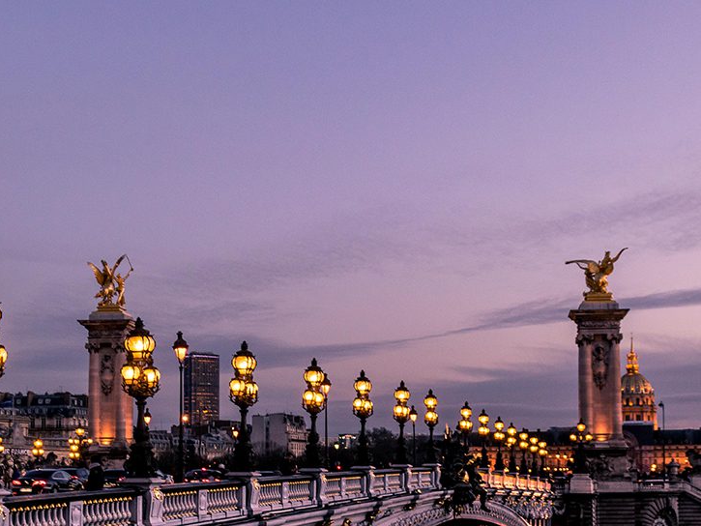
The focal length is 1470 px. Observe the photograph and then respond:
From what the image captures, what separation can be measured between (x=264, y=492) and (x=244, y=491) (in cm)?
206

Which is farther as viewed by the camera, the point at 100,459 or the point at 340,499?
the point at 100,459

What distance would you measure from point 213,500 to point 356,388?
65.6 ft

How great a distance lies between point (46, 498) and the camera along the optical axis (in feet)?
65.5

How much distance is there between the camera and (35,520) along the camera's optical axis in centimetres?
1943

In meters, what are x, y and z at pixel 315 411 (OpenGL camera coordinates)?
(-0.99, -4.21, -41.59)

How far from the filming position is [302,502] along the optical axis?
35389 mm

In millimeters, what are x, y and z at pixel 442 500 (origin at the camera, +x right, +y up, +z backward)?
(3465, -8972, -55608)

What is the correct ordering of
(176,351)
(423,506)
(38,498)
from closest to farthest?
(38,498) → (176,351) → (423,506)

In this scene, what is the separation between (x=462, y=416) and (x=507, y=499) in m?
4.65

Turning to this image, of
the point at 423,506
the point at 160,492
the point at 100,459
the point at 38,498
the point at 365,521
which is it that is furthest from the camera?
the point at 100,459

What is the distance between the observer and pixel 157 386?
103ft

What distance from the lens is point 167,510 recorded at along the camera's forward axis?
25.4 meters

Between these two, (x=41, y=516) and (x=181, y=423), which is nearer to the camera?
(x=41, y=516)

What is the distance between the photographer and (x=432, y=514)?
54338 mm

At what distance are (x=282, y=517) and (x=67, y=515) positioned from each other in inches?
470

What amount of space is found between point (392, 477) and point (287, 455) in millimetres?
11229

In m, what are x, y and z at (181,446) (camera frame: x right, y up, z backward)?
(-4.26, -4.61, -36.76)

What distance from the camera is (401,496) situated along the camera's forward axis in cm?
4708

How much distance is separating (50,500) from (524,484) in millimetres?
62402

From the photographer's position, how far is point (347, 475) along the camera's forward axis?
41504 millimetres

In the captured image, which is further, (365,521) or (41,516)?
(365,521)

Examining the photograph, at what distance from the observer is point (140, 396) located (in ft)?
99.8
